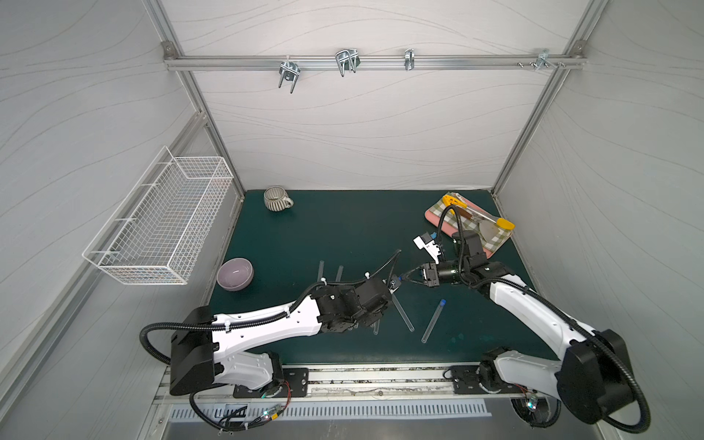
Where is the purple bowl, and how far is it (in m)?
(236, 274), 0.938 m
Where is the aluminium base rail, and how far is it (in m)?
(308, 382), 0.754 m
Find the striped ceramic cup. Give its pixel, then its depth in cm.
(277, 200), 110.5 cm
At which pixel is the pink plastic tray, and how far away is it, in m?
(477, 206), 1.168 m
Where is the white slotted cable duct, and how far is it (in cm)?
(475, 407), 71.7 cm
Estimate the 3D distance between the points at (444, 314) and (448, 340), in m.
0.078
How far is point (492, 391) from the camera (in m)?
0.725
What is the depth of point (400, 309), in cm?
88.1
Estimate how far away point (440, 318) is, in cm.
86.2
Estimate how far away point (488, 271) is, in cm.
61.4
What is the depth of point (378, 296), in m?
0.552
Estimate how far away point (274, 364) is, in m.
0.651
